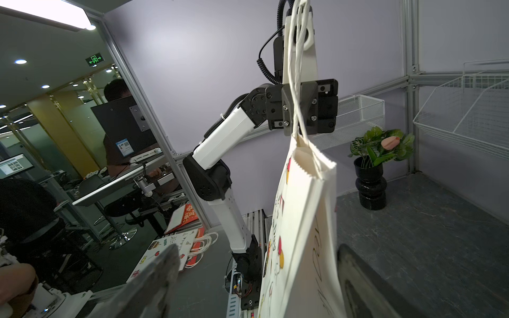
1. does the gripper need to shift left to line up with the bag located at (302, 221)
no
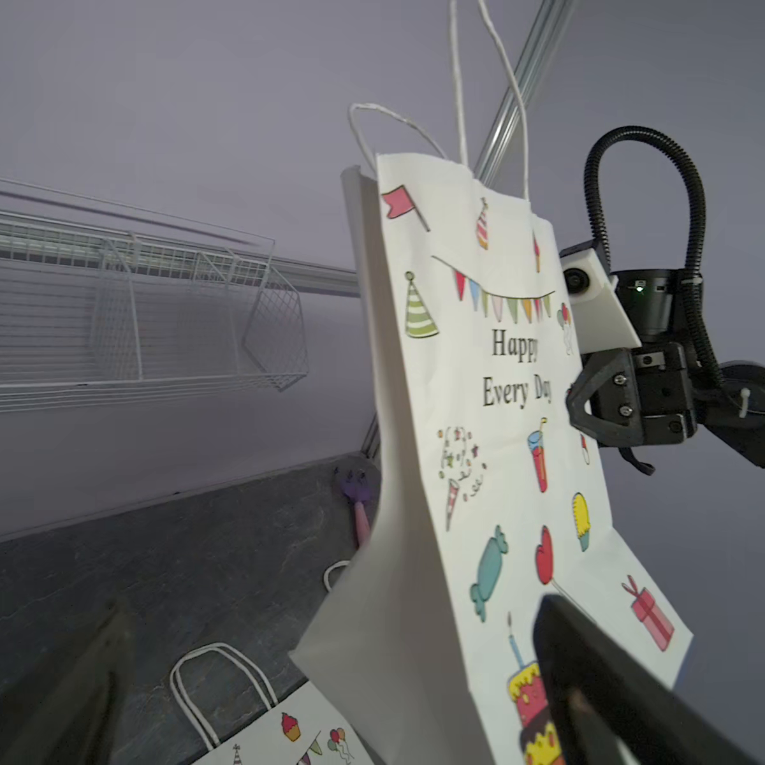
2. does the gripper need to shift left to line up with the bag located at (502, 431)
no
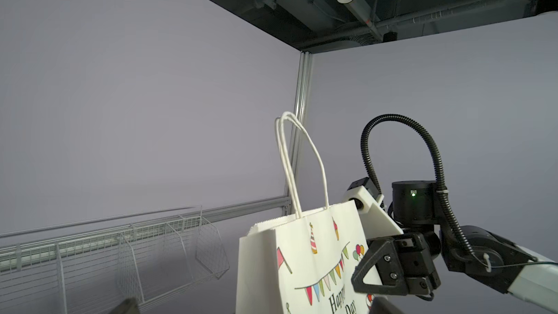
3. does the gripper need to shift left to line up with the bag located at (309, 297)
no
